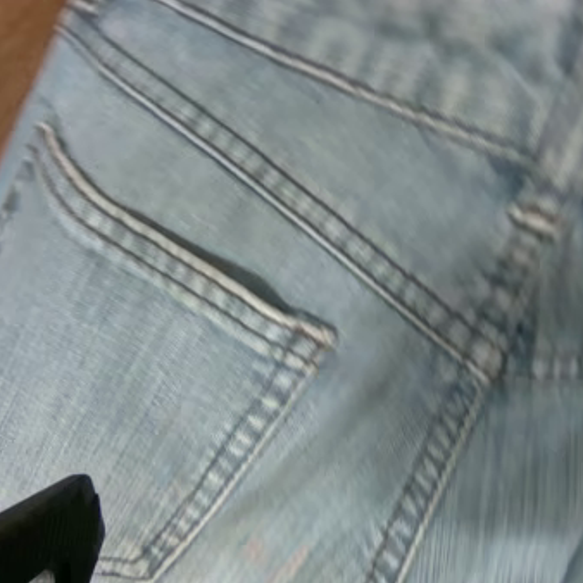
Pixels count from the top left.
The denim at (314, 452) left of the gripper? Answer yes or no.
Yes
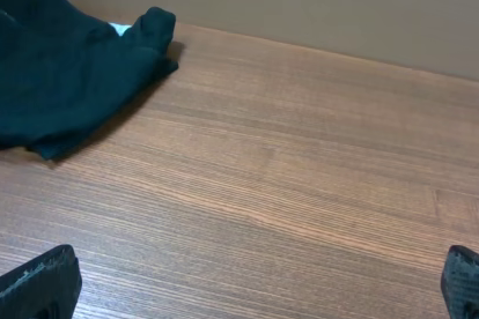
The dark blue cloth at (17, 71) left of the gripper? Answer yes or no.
Yes
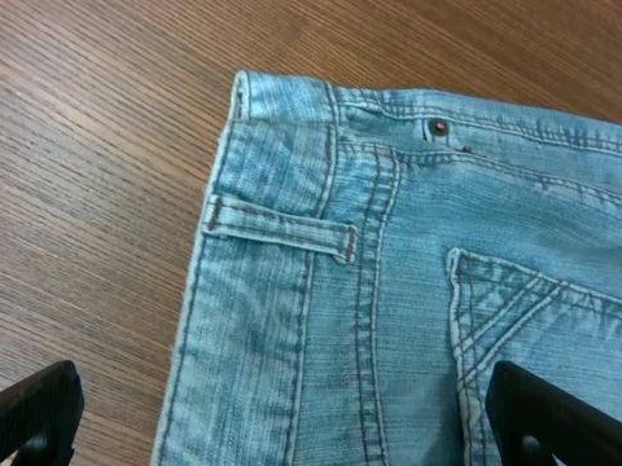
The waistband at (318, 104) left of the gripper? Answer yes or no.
No
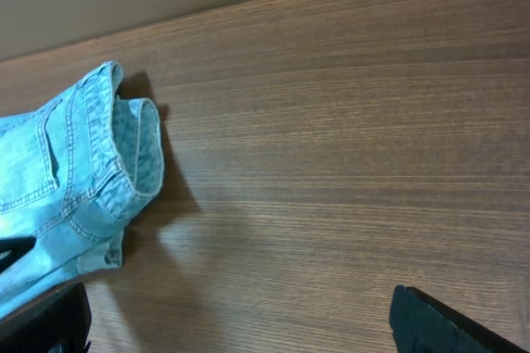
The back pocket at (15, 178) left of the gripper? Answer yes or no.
Yes
